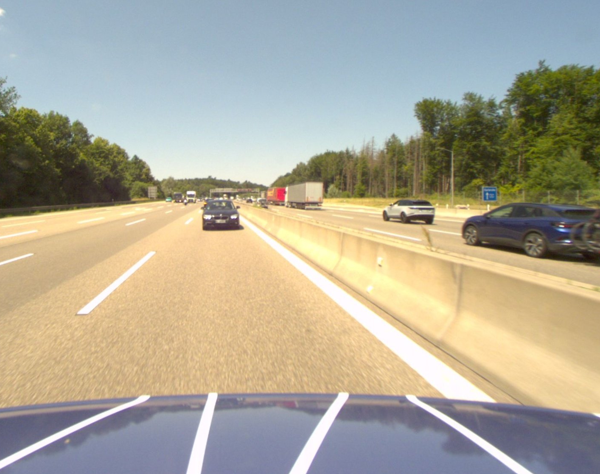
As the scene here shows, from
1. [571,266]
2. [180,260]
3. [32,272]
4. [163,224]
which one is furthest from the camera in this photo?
[163,224]

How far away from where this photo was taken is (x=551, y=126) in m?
72.8

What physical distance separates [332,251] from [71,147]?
61426mm

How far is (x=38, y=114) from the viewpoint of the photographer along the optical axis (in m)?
45.6

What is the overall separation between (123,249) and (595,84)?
249 ft

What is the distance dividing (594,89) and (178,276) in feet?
253

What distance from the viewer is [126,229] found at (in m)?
19.2

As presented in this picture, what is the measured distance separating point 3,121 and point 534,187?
7345cm

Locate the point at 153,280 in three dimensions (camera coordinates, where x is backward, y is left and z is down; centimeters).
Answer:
(-747, 303, 90)

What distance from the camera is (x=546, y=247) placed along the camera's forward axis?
41.5 ft

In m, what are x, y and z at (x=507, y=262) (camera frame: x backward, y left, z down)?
(-12.93, -5.63, 0.65)

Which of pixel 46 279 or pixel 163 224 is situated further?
pixel 163 224

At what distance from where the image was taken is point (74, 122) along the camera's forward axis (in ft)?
192

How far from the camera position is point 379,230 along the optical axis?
76.2 ft

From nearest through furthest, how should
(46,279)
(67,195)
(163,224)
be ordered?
(46,279) < (163,224) < (67,195)

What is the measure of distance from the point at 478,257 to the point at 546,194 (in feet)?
193

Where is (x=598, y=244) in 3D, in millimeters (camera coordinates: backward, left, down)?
(-11252, -6846, 77)

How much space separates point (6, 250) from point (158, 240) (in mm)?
5335

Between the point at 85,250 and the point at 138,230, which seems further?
the point at 138,230

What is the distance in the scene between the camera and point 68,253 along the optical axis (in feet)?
35.7

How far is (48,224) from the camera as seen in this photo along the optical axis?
878 inches

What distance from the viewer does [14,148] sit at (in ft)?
135
